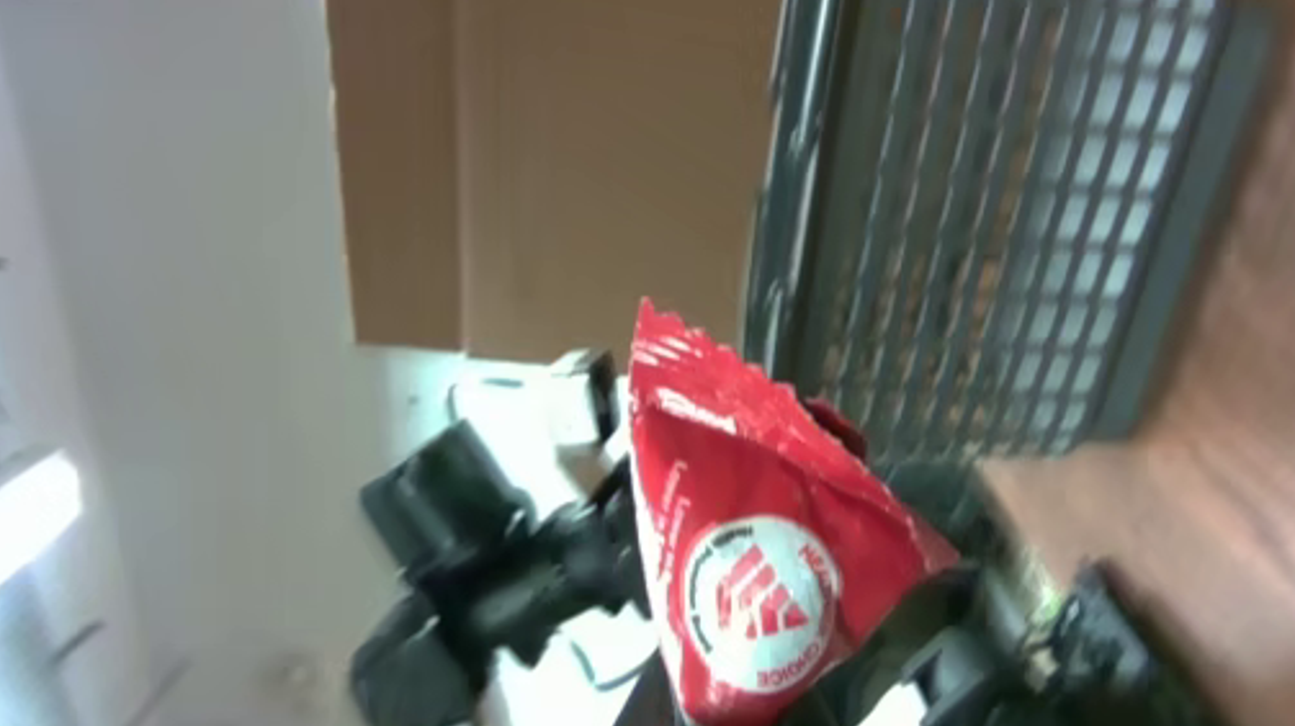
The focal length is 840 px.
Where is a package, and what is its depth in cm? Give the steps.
Location: (783, 547)
Opposite edges: (646, 584), (930, 530)
Apparent size = √((930 - 646)² + (584 - 530)²) = 289 px
Real size ≈ 2.8 cm
Depth = focal length × real size / apparent size = 840 × 2.8 / 289 = 8.1 cm
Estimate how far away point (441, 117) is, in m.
0.974
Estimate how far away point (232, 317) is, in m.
2.967
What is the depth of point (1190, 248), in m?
0.556
